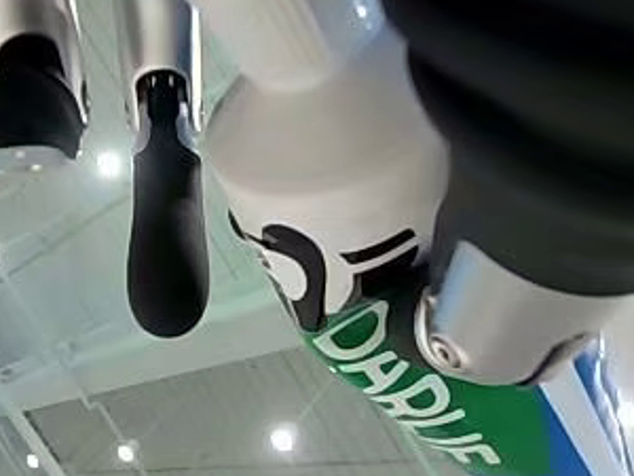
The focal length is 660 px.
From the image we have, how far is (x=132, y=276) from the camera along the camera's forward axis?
130 mm

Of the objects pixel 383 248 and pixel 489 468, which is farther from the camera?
pixel 489 468

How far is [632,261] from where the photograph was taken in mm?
85

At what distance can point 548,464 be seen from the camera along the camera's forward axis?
13.2 cm

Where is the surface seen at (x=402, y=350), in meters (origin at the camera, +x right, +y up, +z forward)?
(0.014, -0.020, 0.117)

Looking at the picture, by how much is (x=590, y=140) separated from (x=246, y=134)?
2.00 inches

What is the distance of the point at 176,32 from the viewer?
0.157 meters

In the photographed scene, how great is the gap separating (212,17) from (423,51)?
0.030 m

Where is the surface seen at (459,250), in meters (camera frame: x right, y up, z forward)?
(0.020, -0.002, 0.098)

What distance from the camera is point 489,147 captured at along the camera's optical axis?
74 mm

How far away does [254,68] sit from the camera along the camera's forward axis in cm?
9.1

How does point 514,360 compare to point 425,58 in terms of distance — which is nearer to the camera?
point 425,58

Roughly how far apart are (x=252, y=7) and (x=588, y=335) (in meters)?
0.067

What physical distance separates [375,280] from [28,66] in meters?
0.077

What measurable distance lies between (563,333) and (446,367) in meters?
0.020

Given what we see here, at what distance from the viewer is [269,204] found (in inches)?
4.06

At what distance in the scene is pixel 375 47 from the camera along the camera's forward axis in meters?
0.089

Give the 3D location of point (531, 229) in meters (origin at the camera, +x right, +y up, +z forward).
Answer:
(0.026, 0.001, 0.086)

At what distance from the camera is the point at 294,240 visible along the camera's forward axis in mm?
107

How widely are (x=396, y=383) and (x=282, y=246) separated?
0.034 m

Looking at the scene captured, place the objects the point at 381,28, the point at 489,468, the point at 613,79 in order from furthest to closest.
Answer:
the point at 489,468 > the point at 381,28 > the point at 613,79

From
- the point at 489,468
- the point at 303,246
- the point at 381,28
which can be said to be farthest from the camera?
the point at 489,468

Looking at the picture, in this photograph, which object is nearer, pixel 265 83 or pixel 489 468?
pixel 265 83
